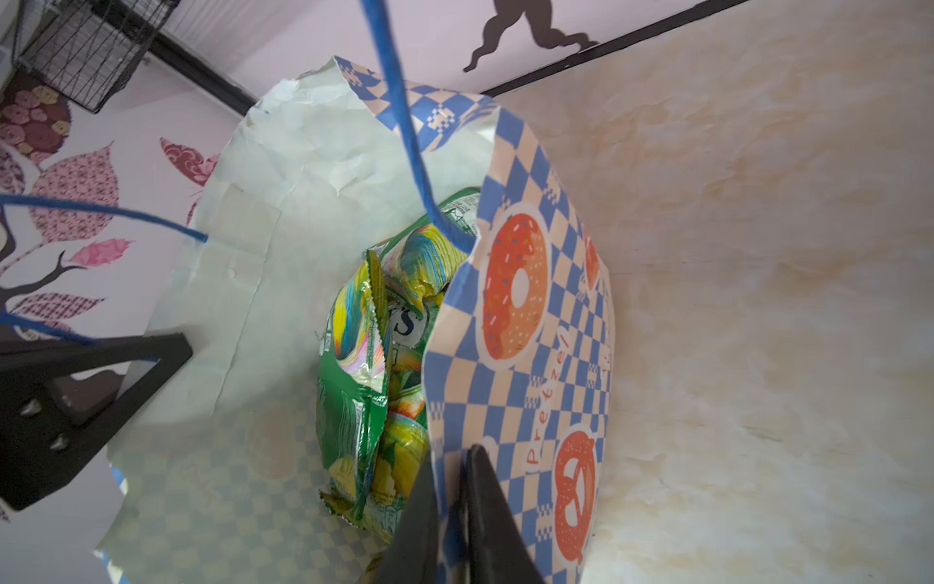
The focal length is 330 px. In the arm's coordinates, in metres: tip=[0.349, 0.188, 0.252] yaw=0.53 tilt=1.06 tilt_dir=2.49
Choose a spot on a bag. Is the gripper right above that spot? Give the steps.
Bag: pixel (309, 191)
Going straight down, the gripper lands at: (617, 464)
Offset right in the image ≈ -0.147 m
Offset up in the image ≈ 0.175 m
Image right, in the arm's axes = (cos(yaw), sin(yaw)) = (cos(0.53), sin(0.53)) = (0.863, 0.506)
Image up, in the arm's axes = (-sin(yaw), cos(yaw)) = (-0.506, 0.863)
Move = offset right × image right + offset up × image up = -0.147 × (0.863, 0.506) + 0.175 × (-0.506, 0.863) = (-0.215, 0.077) m
New position = tip + move = (0.349, 0.188) + (-0.215, 0.077) = (0.134, 0.265) m
Length of the move = √((-0.215)² + 0.077²) = 0.228 m
Lined up (within 0.02 m)? 0.228 ≥ 0.02, so no
